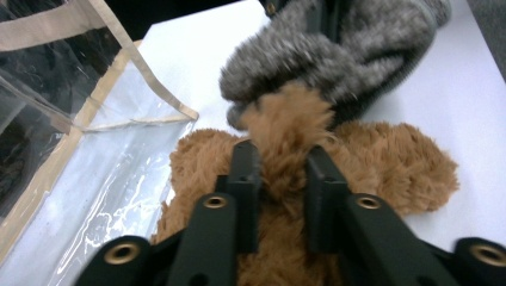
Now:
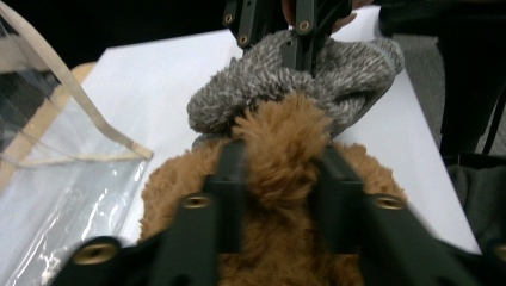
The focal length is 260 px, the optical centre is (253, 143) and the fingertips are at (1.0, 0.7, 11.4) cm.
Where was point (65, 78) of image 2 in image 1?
[124, 41]
